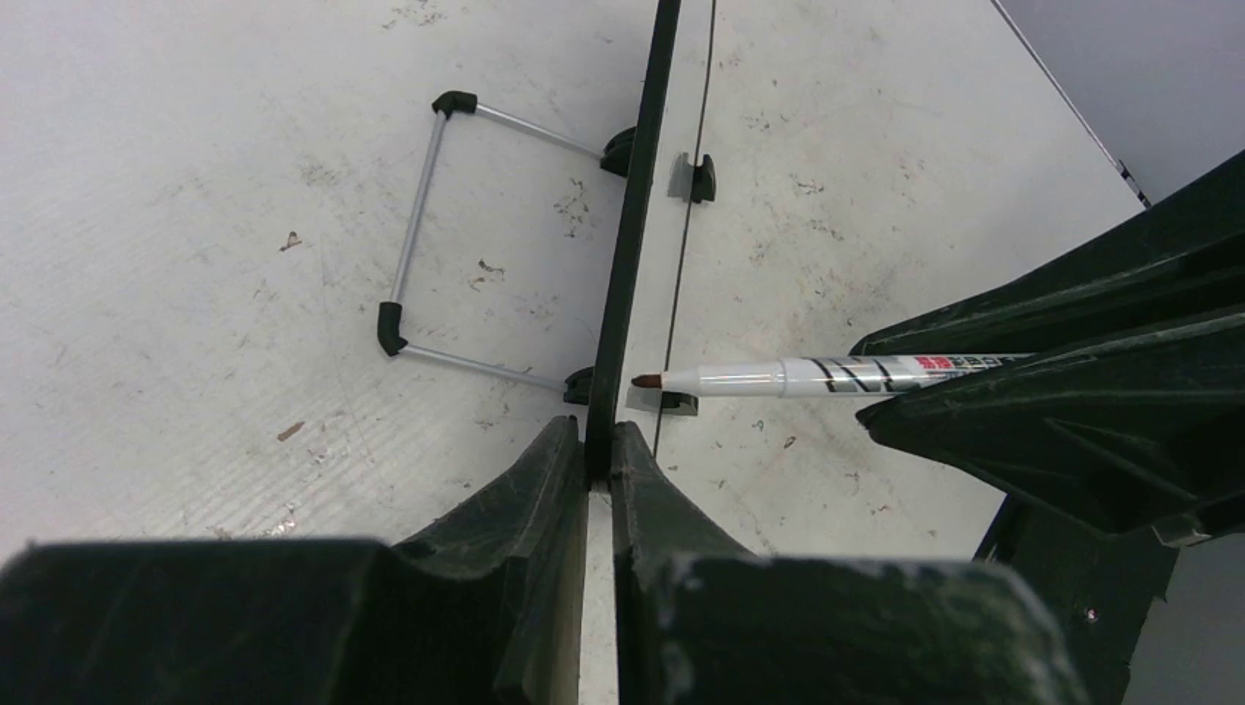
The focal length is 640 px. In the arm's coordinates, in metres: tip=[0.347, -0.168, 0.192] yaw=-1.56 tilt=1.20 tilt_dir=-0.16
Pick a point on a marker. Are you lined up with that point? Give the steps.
Marker: at (789, 378)
Going straight down, the gripper lands at: (462, 489)
Error right in the picture ≈ 0.040 m
Error up in the picture ≈ 0.013 m
Picture right, in the arm's axes = (cos(yaw), sin(yaw)) = (cos(-1.56), sin(-1.56)) = (0.011, -1.000)
Picture up, in the arm's axes = (-sin(yaw), cos(yaw)) = (1.000, 0.011)
Move = error right · picture right + error up · picture up = 0.040 · (0.011, -1.000) + 0.013 · (1.000, 0.011) = (0.013, -0.040) m
New position = tip + move = (0.347, -0.168) + (0.013, -0.040) = (0.360, -0.208) m
Length of the move = √(0.013² + (-0.040)²) = 0.042 m
Lined up (within 0.02 m)? 0.042 ≥ 0.02, so no
